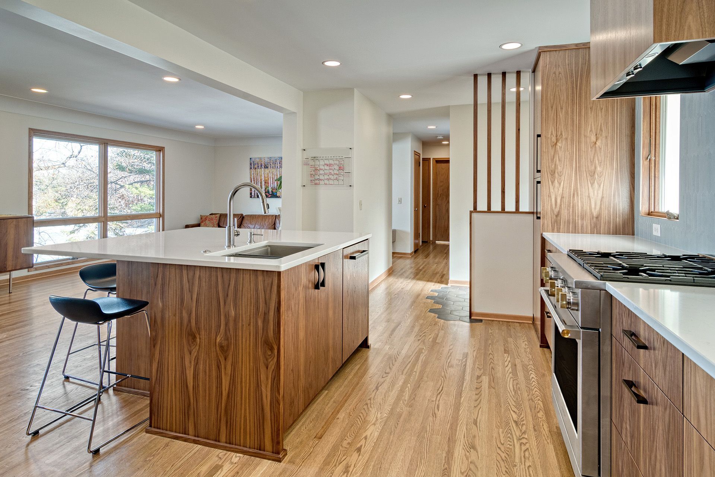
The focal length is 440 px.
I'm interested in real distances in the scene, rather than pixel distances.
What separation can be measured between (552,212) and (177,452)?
271 cm

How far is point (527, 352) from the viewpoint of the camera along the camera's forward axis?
10.4 ft

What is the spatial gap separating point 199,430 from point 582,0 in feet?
10.5

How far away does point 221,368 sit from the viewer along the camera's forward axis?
1.94m

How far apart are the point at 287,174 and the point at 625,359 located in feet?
13.3

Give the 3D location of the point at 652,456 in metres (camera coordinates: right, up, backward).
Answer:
(0.74, -0.55, -1.10)

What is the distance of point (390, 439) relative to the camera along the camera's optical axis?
6.72 ft

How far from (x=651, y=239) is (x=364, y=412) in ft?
6.28

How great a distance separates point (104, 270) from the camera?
9.21ft

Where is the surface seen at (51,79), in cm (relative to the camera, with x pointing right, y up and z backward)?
(-316, 164, -453)

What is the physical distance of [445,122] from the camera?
277 inches

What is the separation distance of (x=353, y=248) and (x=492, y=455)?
1.45 meters

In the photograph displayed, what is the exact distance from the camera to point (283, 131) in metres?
4.82

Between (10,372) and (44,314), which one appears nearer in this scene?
(10,372)

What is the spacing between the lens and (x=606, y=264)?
1.66m

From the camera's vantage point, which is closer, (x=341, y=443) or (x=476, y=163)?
(x=341, y=443)

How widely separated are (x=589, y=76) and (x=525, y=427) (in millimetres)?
2340

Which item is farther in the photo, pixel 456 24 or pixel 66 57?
pixel 66 57

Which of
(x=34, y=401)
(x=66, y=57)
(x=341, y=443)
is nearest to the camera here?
(x=341, y=443)

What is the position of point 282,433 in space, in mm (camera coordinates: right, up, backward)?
(-327, -849, -1907)

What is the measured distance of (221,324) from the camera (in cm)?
194

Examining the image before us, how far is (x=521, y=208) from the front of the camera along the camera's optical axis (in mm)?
5629

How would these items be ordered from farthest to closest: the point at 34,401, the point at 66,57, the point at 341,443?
the point at 66,57
the point at 34,401
the point at 341,443
